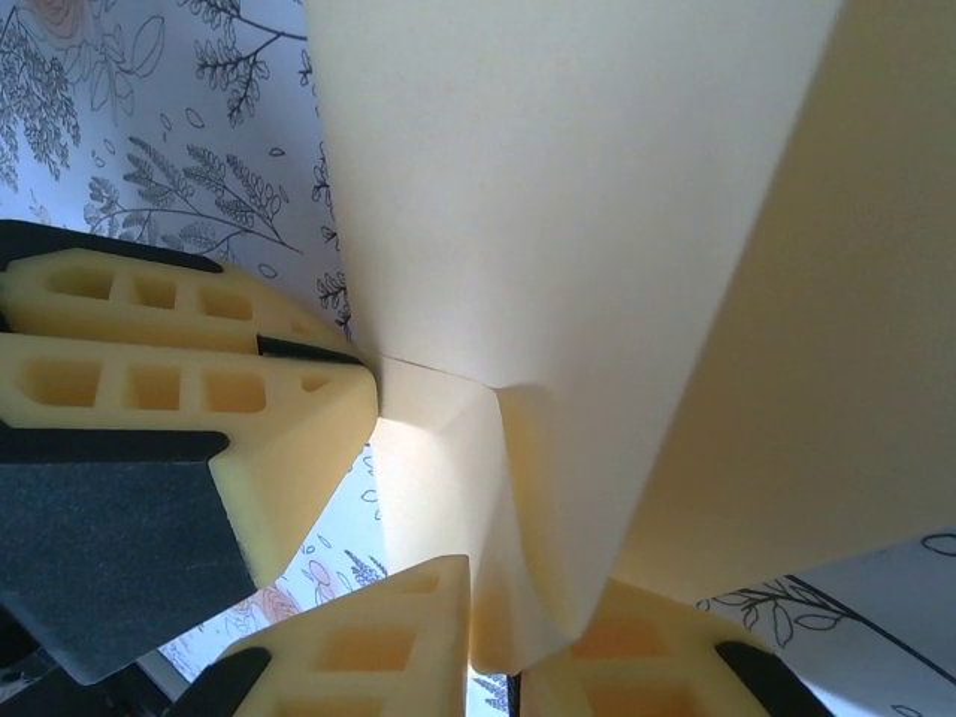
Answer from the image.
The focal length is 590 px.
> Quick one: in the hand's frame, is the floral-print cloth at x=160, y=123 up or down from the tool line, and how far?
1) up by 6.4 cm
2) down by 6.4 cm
1) up by 6.4 cm
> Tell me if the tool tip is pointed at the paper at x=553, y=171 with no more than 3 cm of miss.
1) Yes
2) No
2) No
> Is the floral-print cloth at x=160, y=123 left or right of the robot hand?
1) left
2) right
1) left
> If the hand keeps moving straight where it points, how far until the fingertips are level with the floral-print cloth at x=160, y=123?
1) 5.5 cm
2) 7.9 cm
2) 7.9 cm
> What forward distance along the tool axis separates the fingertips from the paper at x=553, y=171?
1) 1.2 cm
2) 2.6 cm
1) 1.2 cm
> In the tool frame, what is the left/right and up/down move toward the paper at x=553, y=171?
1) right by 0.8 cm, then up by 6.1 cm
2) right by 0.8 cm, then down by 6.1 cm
1) right by 0.8 cm, then up by 6.1 cm
